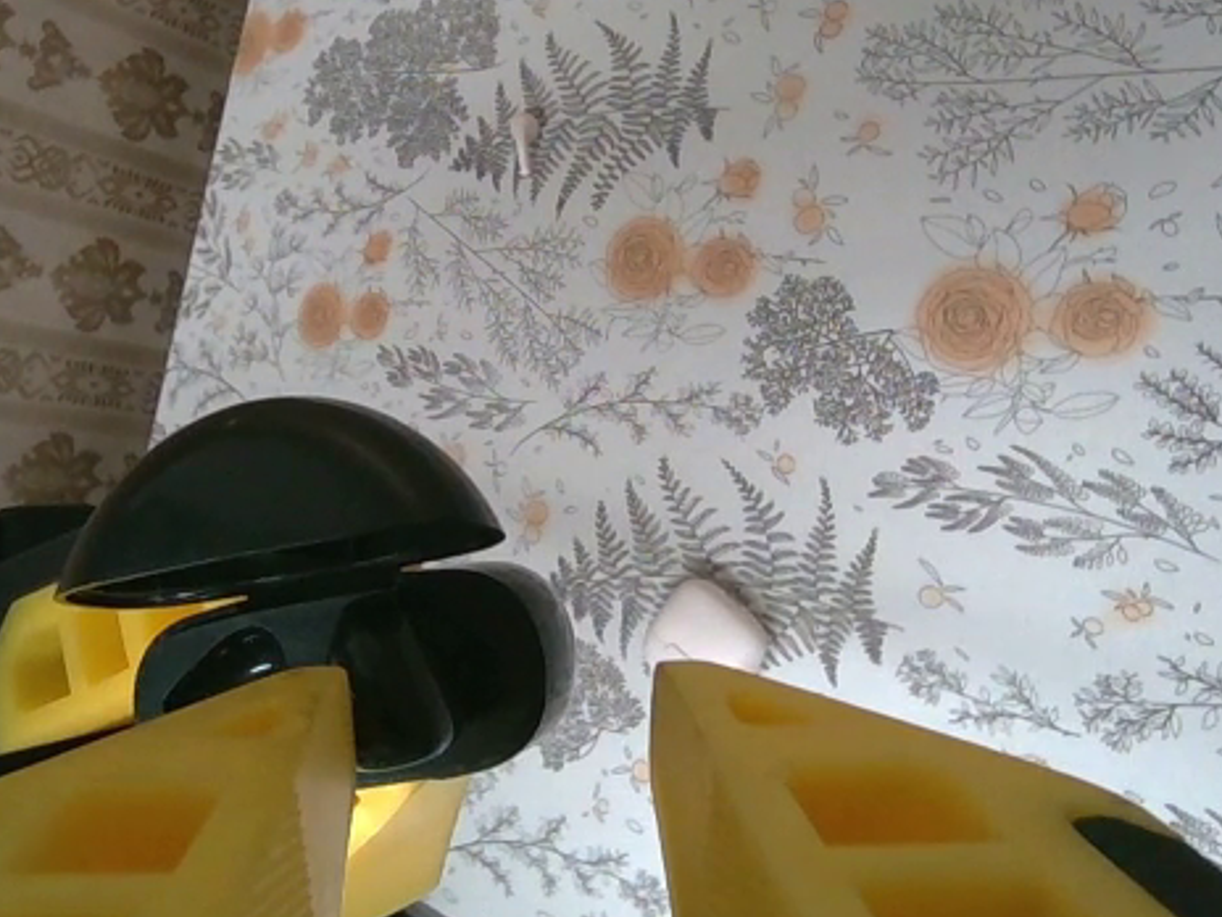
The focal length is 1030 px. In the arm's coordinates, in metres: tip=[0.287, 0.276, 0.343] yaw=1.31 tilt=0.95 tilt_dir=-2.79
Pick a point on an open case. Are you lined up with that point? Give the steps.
Open case: at (430, 662)
Going straight down, the gripper lands at: (1115, 633)
Offset right in the picture ≈ -0.012 m
Offset up in the picture ≈ 0.004 m
Picture right, in the arm's axes = (cos(yaw), sin(yaw)) = (cos(1.31), sin(1.31)) = (0.258, 0.966)
Picture up, in the arm's axes = (-sin(yaw), cos(yaw)) = (-0.966, 0.258)
Move = offset right × picture right + offset up × picture up = -0.012 × (0.258, 0.966) + 0.004 × (-0.966, 0.258) = (-0.007, -0.011) m
Goal = tip + move = (0.287, 0.276) + (-0.007, -0.011) = (0.280, 0.265) m
Distance to move = √((-0.007)² + (-0.011)²) = 0.013 m
Lined up (within 0.02 m)? 0.013 < 0.02, so yes
